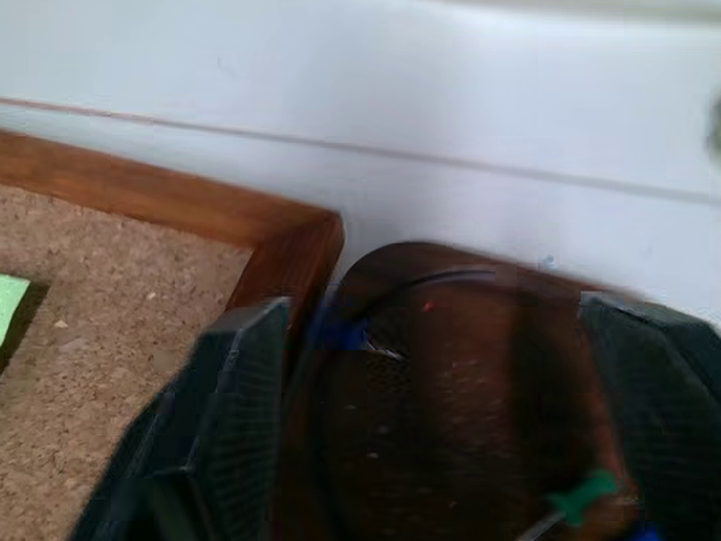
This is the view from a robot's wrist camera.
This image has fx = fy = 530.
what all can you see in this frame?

A wood-framed cork board with a paper note, green and blue pushpins on a dark brown surface, a thin dark cable, a white panelled wall, and the dark gripper fingers.

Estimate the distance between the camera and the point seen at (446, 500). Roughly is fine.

109 millimeters

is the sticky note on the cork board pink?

No, it's light green.

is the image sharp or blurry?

Somewhat blurry, especially the lower right.

